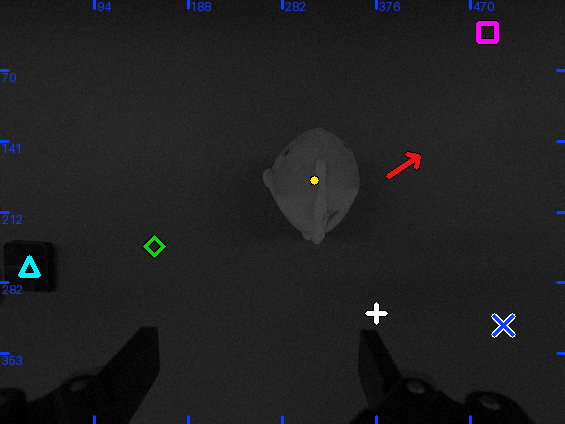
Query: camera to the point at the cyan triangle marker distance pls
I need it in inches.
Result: 22 inches
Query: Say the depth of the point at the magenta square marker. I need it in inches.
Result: 20 inches
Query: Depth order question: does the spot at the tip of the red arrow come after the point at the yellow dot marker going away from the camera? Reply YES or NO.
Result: YES
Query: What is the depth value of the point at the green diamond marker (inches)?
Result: 22 inches
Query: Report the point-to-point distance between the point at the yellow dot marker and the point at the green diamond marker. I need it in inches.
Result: 13 inches
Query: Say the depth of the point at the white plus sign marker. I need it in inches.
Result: 23 inches
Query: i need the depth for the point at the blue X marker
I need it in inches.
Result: 23 inches
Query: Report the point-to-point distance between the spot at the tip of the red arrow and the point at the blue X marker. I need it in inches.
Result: 13 inches
